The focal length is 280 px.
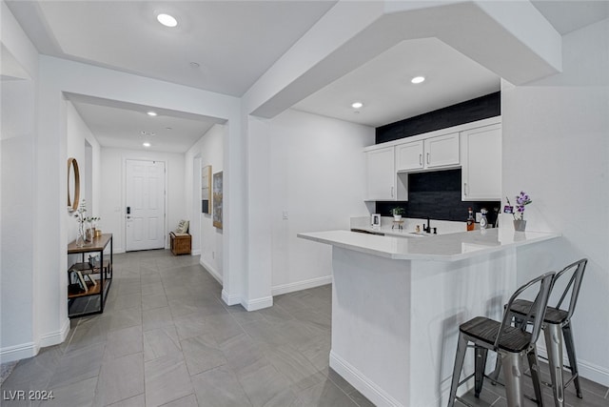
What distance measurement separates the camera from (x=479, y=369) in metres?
1.80

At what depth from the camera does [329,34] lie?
190 centimetres

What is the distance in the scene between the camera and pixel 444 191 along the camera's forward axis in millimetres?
3932

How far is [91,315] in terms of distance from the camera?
314cm

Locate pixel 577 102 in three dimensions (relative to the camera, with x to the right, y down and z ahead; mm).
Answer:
(2052, -759, 2082)

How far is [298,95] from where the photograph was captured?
2664 millimetres

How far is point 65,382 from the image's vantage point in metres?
1.99

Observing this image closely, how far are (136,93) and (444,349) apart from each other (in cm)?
348

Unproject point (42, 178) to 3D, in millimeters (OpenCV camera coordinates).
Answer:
(-2311, -218, 2438)

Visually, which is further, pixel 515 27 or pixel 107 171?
pixel 107 171

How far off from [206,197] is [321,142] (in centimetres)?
249

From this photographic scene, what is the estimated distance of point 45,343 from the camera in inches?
97.1

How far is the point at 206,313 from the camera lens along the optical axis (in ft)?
10.5

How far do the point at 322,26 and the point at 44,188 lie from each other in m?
2.72

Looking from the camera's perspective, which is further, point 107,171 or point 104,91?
point 107,171

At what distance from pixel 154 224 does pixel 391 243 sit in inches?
274

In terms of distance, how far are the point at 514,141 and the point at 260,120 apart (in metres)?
2.59

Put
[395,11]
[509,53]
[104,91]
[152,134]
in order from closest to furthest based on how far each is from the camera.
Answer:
[395,11], [509,53], [104,91], [152,134]

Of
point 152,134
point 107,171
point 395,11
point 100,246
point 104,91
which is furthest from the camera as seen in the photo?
point 107,171

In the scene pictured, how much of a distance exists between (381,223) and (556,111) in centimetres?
289

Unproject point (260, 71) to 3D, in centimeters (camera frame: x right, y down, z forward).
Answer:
(-45, -133, 280)

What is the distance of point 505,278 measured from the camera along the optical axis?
7.30 feet
